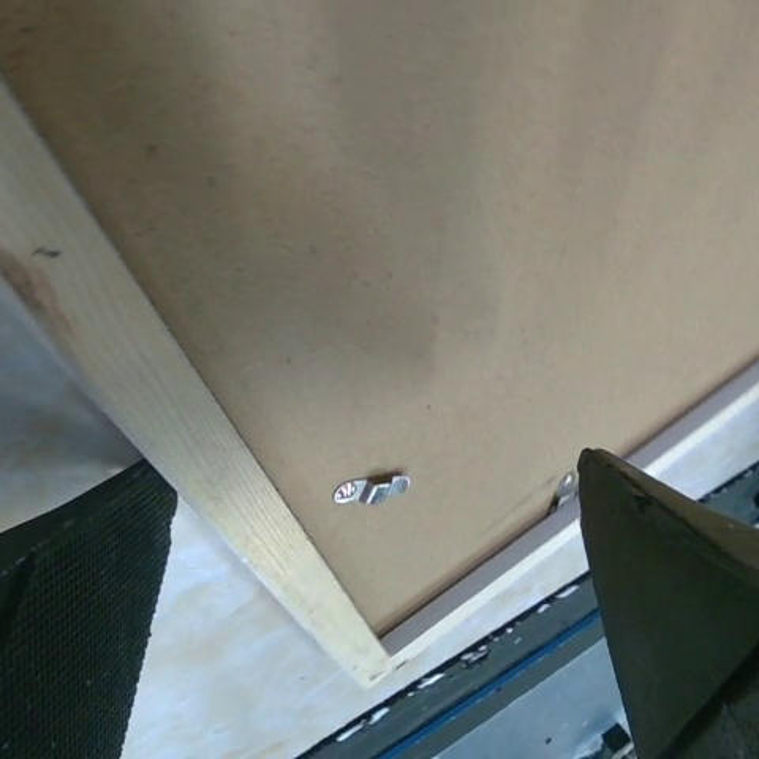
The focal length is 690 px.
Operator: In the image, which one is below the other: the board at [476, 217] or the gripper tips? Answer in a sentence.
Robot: In the image, the gripper tips are below the board at [476, 217].
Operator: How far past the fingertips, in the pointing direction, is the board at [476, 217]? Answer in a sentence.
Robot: Along where the gripper points, the separation between its tips and the board at [476, 217] is 4.7 cm.
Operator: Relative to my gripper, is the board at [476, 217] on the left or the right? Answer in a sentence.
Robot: To line up with the board at [476, 217], the gripper must shift right.
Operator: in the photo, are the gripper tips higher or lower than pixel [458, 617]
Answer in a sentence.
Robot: In the photo, the gripper tips appear higher than pixel [458, 617].
